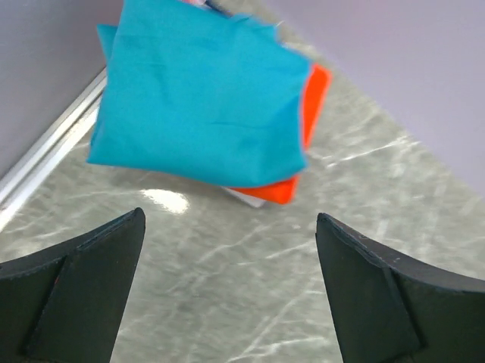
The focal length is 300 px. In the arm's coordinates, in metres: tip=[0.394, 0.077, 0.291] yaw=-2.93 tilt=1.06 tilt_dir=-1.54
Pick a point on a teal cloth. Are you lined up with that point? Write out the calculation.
Teal cloth: pixel (202, 94)
Going straight down, the gripper lands at: (175, 223)
Offset right in the picture ≈ 0.008 m
Offset up in the picture ≈ 0.134 m
Picture right, in the arm's axes = (cos(yaw), sin(yaw)) = (cos(-2.93), sin(-2.93)) = (-0.978, -0.210)
Picture up, in the arm's axes = (-sin(yaw), cos(yaw)) = (0.210, -0.978)
Move = offset right × picture right + offset up × picture up = 0.008 × (-0.978, -0.210) + 0.134 × (0.210, -0.978) = (0.020, -0.133) m
New position = tip + move = (0.394, 0.077) + (0.020, -0.133) = (0.414, -0.056) m
Distance to move = √(0.020² + (-0.133)²) = 0.134 m
Lined up (within 0.02 m)? 0.134 ≥ 0.02, so no
